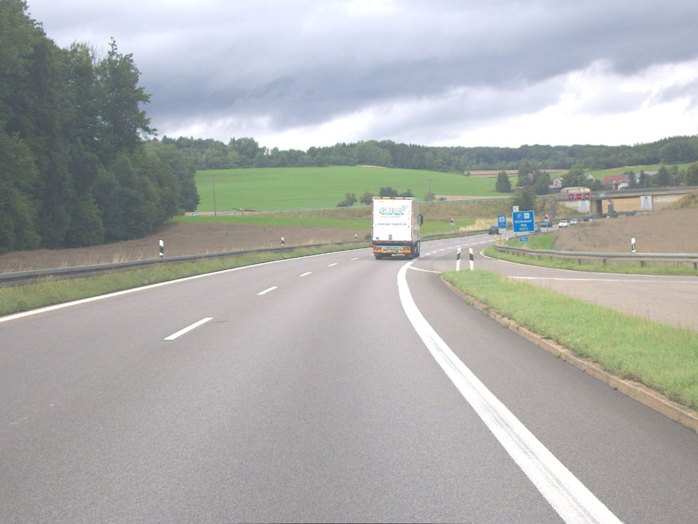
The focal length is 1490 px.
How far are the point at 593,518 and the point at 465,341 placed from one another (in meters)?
13.9

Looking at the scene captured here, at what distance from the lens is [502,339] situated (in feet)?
73.5

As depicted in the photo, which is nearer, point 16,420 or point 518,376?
point 16,420

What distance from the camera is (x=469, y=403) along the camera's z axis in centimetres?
1403

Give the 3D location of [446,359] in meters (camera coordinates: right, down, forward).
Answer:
(1.22, 1.22, 18.76)

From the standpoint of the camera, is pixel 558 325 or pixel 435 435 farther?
pixel 558 325

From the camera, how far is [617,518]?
828 centimetres

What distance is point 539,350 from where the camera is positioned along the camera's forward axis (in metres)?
20.2

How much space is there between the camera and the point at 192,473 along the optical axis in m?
9.68

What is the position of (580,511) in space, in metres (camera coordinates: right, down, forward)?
(1.32, 1.41, 8.49)

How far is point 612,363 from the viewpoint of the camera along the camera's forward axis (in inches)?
653

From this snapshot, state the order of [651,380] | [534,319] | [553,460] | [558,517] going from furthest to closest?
1. [534,319]
2. [651,380]
3. [553,460]
4. [558,517]

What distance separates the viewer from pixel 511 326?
84.7ft

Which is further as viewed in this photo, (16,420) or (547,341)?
(547,341)

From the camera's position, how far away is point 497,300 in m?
32.0

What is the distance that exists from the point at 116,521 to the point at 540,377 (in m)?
9.17

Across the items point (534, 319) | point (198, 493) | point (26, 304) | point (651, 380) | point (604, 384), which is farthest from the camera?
point (26, 304)

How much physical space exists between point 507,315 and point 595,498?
18902 mm

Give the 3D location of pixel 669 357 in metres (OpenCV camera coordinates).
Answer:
(3.29, 0.98, 15.36)

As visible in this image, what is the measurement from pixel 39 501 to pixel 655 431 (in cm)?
541

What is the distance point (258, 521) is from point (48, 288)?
25.8 metres

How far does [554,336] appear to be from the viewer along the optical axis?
70.5 feet

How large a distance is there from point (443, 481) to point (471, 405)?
438 centimetres
